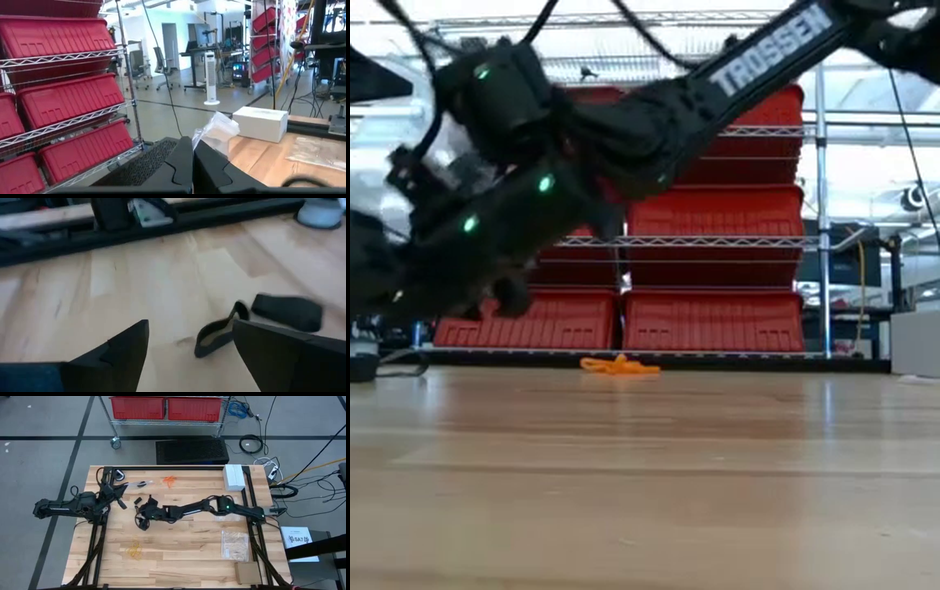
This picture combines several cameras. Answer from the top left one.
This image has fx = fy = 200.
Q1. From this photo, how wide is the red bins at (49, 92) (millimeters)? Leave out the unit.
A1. 209

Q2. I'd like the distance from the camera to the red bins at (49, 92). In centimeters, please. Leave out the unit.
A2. 104.6

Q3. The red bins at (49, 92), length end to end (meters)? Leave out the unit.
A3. 0.514

